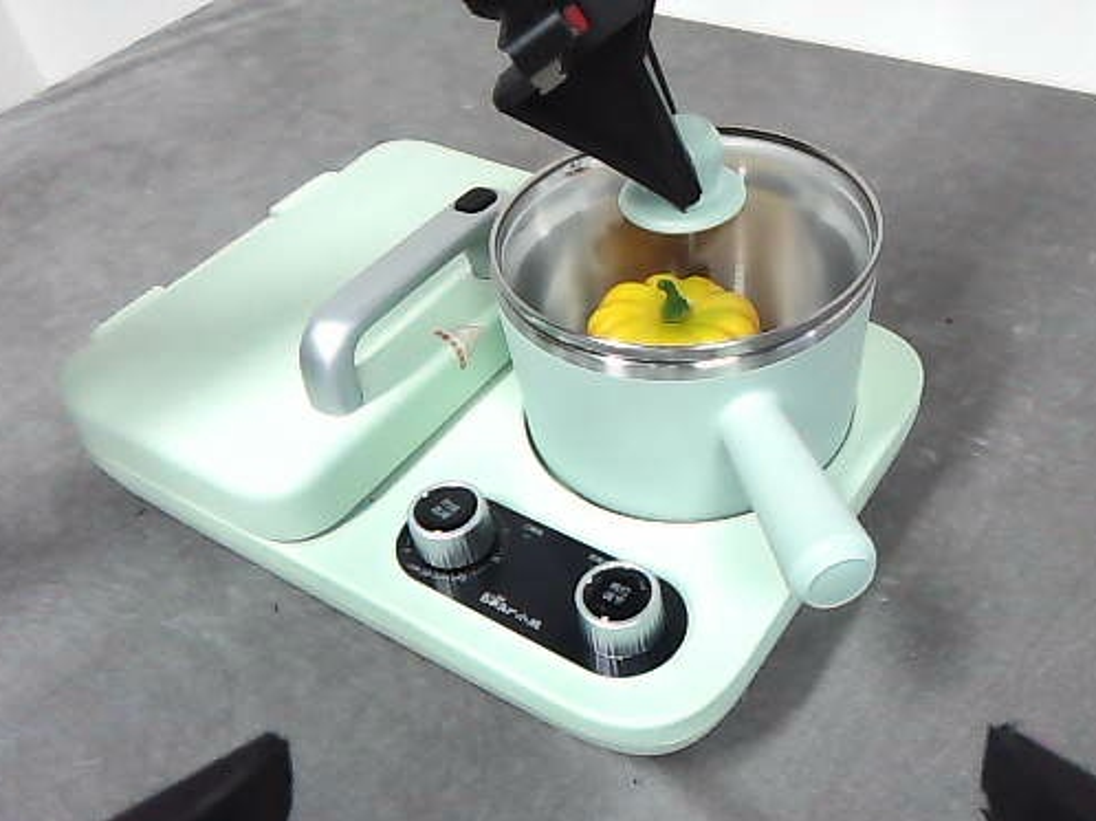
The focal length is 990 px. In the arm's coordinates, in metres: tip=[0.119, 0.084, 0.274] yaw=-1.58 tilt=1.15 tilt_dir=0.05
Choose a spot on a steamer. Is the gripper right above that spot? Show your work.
Steamer: at (641, 430)
Spot straight below the gripper: below the picture
Error right in the picture ≈ -0.017 m
Error up in the picture ≈ 0.227 m
Picture right, in the arm's axes = (cos(yaw), sin(yaw)) = (cos(-1.58), sin(-1.58)) = (-0.009, -1.000)
Picture up, in the arm's axes = (-sin(yaw), cos(yaw)) = (1.000, -0.009)
Move = error right × picture right + error up × picture up = -0.017 × (-0.009, -1.000) + 0.227 × (1.000, -0.009) = (0.227, 0.015) m
Target = tip + move = (0.119, 0.084) + (0.227, 0.015) = (0.346, 0.099) m
Length of the move = √(0.227² + 0.015²) = 0.227 m
Lined up (within 0.02 m)? 0.227 ≥ 0.02, so no
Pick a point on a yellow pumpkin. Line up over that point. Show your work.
Yellow pumpkin: at (674, 309)
Spot straight below the gripper: below the picture
Error right in the picture ≈ -0.002 m
Error up in the picture ≈ 0.297 m
Picture right, in the arm's axes = (cos(yaw), sin(yaw)) = (cos(-1.58), sin(-1.58)) = (-0.009, -1.000)
Picture up, in the arm's axes = (-sin(yaw), cos(yaw)) = (1.000, -0.009)
Move = error right × picture right + error up × picture up = -0.002 × (-0.009, -1.000) + 0.297 × (1.000, -0.009) = (0.297, -0.001) m
Target = tip + move = (0.119, 0.084) + (0.297, -0.001) = (0.416, 0.083) m
Length of the move = √(0.297² + (-0.001)²) = 0.297 m
Already lined up (within 0.02 m)? 0.297 ≥ 0.02, so no
